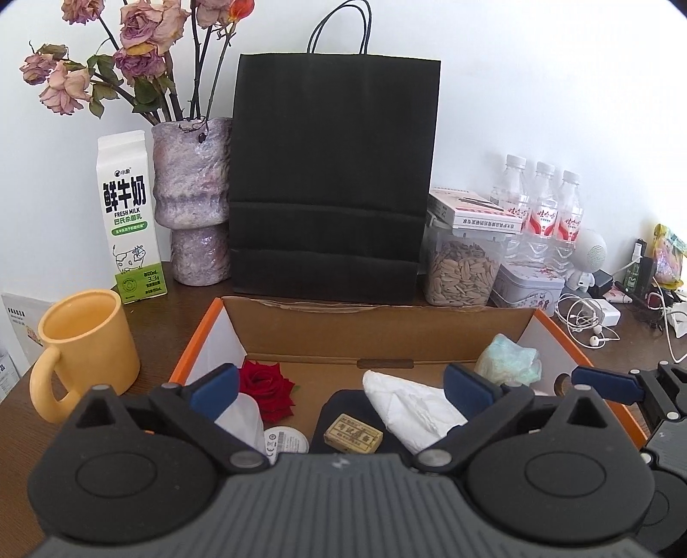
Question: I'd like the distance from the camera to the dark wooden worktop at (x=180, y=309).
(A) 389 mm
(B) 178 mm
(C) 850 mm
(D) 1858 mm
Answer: (A) 389 mm

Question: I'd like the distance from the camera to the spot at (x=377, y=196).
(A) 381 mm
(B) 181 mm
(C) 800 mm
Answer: (A) 381 mm

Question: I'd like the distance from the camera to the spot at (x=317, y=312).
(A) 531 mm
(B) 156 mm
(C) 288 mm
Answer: (C) 288 mm

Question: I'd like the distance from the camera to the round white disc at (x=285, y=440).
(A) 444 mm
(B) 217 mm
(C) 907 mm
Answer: (B) 217 mm

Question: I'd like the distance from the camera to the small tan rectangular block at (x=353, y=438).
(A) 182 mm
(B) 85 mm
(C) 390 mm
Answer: (A) 182 mm

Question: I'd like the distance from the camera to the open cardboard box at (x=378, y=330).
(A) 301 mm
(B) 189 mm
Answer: (A) 301 mm

